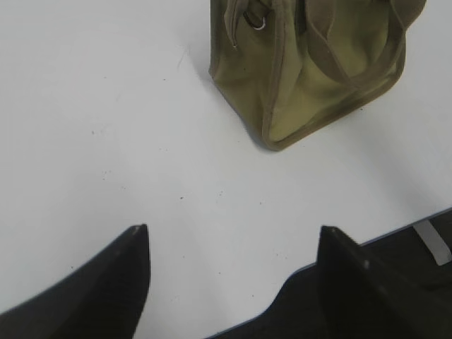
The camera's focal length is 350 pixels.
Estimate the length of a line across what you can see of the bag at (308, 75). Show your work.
Actual span ≈ 24.5 cm
Endpoints: (210, 75), (400, 75)
Span in pixels = 400 - 210 = 190 px
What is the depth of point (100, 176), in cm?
38.9
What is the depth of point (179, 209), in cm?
36.8
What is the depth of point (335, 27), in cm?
34.0
